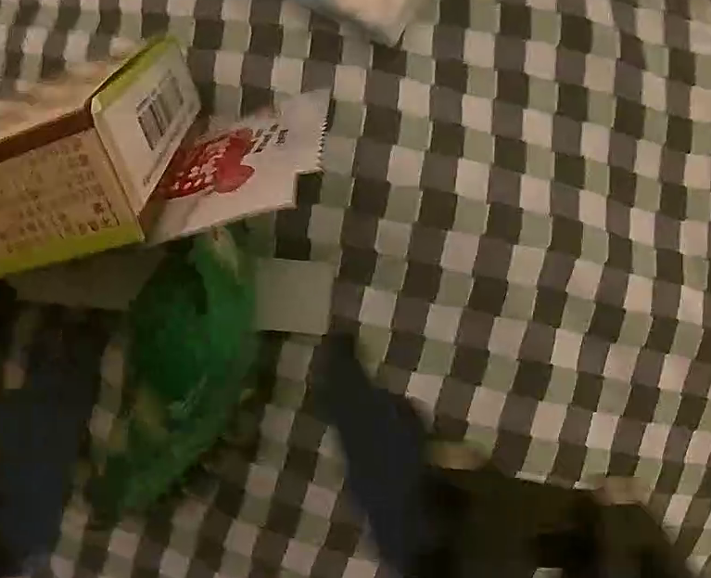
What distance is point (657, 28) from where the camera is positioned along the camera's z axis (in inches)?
4.96

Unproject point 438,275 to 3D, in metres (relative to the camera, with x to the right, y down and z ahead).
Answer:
(0.021, -0.003, 0.139)

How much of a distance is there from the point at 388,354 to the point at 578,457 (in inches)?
2.30

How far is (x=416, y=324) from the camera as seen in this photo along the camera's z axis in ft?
0.462

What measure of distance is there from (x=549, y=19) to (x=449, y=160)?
47 millimetres

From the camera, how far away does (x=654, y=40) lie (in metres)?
0.126

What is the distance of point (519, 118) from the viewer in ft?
0.441

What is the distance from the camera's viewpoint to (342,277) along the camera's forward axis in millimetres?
142

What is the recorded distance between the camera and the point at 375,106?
0.139 meters

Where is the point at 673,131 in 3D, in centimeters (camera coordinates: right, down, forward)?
(8.5, -3.5, 12.8)

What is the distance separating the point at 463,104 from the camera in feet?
0.447

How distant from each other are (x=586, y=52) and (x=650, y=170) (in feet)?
0.110

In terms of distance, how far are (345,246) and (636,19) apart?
10.0 centimetres

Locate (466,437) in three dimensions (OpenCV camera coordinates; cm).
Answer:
(2.9, 3.8, 14.0)

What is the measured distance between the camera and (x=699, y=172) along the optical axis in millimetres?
127

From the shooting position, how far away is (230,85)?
5.48 inches

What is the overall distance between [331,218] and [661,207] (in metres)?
0.086
